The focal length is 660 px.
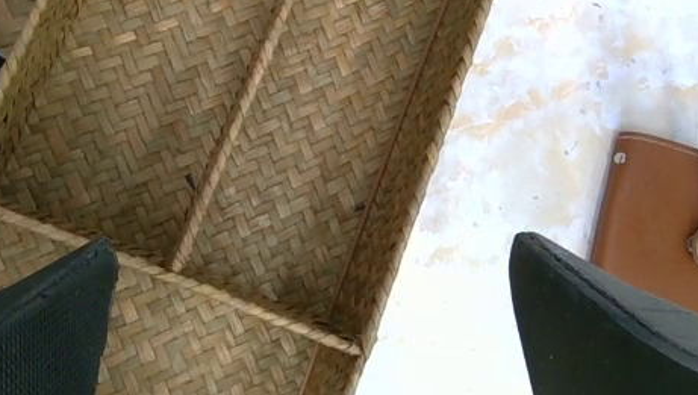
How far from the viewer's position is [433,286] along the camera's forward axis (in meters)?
0.345

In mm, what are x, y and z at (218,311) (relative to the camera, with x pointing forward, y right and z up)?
(311, -62, -54)

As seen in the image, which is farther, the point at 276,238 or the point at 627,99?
the point at 627,99

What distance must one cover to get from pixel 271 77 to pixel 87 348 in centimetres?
21.1

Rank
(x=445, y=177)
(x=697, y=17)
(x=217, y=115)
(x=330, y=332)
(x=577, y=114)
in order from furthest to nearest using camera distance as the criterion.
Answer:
1. (x=697, y=17)
2. (x=577, y=114)
3. (x=445, y=177)
4. (x=217, y=115)
5. (x=330, y=332)

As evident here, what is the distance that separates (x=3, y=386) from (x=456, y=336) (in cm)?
28.0

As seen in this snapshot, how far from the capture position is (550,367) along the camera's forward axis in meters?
0.127

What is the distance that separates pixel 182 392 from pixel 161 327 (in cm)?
3.2

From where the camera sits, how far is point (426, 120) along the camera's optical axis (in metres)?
0.301

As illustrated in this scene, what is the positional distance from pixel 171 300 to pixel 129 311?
20 millimetres

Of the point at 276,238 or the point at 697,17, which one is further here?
the point at 697,17

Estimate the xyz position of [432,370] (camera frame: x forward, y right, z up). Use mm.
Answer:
(345, 42, -89)

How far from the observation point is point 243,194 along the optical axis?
1.032ft

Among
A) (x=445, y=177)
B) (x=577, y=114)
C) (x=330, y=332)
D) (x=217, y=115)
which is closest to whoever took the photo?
(x=330, y=332)

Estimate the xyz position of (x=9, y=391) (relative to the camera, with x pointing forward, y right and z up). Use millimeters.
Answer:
(95, -50, -28)

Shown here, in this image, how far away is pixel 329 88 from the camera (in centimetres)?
32.8

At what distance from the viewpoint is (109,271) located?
141 mm

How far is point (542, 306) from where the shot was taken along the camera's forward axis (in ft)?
0.426

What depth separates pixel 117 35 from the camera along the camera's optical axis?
0.297 m

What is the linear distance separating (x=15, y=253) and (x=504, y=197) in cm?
24.4

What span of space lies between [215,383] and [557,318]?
22.4cm

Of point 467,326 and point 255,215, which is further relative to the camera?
point 467,326

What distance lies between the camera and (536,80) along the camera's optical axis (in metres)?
0.364
